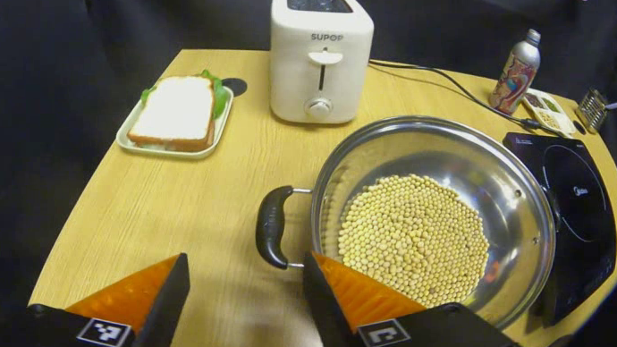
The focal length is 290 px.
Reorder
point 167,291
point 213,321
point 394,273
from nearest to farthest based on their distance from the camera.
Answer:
point 167,291 < point 213,321 < point 394,273

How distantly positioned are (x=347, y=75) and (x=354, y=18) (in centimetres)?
7.7

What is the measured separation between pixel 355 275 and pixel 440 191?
0.768ft

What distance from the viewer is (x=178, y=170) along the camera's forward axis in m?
0.30

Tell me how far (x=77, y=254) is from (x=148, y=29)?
54.7 centimetres

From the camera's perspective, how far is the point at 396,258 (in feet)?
0.84

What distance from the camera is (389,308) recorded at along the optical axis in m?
0.10

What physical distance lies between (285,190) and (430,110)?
322 mm

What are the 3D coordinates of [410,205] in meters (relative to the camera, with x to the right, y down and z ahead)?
(0.115, 0.042, 0.304)

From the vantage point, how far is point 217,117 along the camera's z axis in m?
0.34

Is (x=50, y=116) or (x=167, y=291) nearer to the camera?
(x=167, y=291)

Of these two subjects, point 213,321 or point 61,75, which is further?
point 61,75

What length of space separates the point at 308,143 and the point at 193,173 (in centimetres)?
14.3

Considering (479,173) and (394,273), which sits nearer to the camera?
(394,273)

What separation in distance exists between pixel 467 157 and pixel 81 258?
429 mm

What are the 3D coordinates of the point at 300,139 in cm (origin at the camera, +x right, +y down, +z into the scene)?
(-1.0, -4.8, 35.4)

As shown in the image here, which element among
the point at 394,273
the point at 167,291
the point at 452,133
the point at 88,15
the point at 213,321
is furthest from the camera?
the point at 88,15

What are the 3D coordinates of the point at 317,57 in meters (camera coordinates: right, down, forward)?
(0.014, -0.136, 0.278)

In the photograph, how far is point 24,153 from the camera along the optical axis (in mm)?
339

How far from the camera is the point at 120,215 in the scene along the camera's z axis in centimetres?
24.4

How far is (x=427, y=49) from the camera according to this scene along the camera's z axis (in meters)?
0.59

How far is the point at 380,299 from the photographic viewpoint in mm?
111

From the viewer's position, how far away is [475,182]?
30.6 cm
